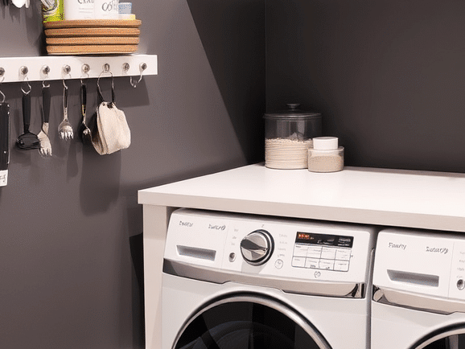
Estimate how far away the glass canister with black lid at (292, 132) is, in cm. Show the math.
Opposite edges: (292, 103), (292, 168)
Real size ≈ 19.5 cm
Size in pixels = 168 - 103 = 65 px
Focal length ≈ 830 px
Depth = focal length × real size / size in pixels = 830 × 19.5 / 65 = 249.0 cm
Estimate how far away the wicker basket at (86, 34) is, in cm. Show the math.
Opposite edges: (45, 37), (139, 36)
Real size ≈ 21.0 cm
Size in pixels = √((139 - 45)² + (37 - 36)²) = 94 px
Depth = focal length × real size / size in pixels = 830 × 21.0 / 94 = 185.4 cm
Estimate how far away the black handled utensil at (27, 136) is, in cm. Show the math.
Opposite edges: (22, 91), (34, 149)
Real size ≈ 13.0 cm
Size in pixels = √((34 - 22)² + (149 - 91)²) = 59 px
Depth = focal length × real size / size in pixels = 830 × 13.0 / 59 = 182.9 cm
